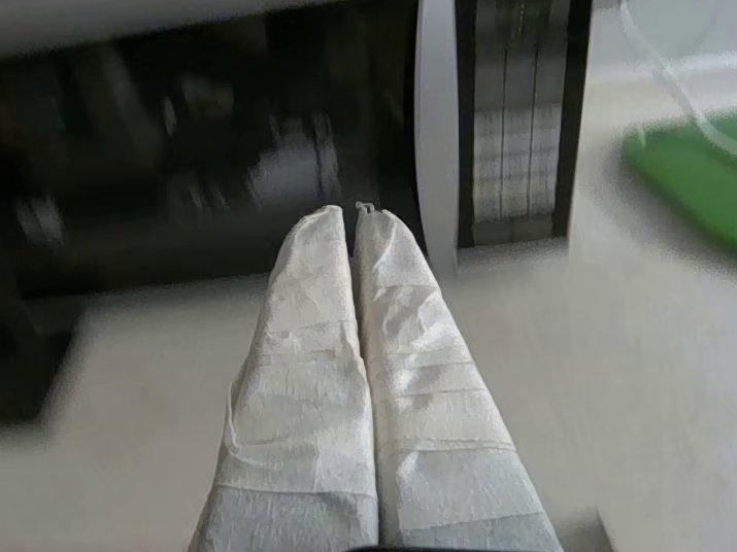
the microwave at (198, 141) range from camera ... 50.4 cm.
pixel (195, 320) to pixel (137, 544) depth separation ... 14.6 cm.
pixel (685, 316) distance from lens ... 51.0 cm.
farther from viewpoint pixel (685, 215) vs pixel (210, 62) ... Pixel (685, 215).
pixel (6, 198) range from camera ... 50.7 cm.
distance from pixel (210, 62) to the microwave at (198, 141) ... 6.4 cm.
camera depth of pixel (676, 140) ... 70.4 cm.
